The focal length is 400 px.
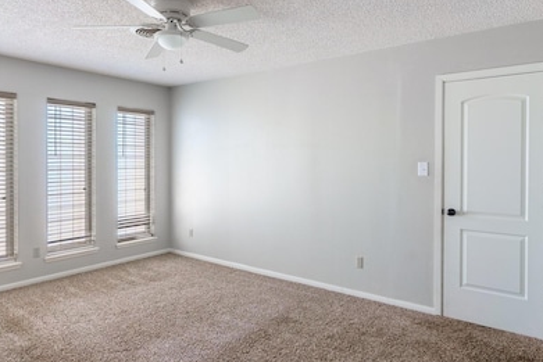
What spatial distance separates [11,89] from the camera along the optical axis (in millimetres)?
3974

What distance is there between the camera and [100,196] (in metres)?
4.86

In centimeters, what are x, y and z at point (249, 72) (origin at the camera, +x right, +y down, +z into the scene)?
(-29, -132, 486)

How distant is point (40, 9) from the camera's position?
2693mm

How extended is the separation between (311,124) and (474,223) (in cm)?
184

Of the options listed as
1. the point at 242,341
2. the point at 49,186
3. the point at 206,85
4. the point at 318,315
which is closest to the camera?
the point at 242,341

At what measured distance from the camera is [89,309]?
3.54m

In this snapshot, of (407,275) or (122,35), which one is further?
(407,275)

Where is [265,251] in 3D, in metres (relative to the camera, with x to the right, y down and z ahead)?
(-0.09, 0.86, 4.84)

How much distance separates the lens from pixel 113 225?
503cm

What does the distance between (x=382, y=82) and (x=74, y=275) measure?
4005 mm

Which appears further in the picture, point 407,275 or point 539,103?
point 407,275

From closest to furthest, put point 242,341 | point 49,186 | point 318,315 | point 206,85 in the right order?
1. point 242,341
2. point 318,315
3. point 49,186
4. point 206,85

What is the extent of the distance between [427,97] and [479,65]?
1.52 feet

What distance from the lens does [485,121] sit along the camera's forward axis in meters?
3.45

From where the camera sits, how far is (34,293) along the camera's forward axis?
3.93 m

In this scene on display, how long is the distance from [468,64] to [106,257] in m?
4.48

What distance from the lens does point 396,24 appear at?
3.23 metres

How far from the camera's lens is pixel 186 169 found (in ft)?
18.4

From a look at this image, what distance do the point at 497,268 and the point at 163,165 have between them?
4204mm

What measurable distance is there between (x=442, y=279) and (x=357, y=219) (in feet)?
3.04

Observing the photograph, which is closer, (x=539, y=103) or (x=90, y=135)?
(x=539, y=103)

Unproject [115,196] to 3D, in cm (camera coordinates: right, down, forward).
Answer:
(-204, 20, 505)
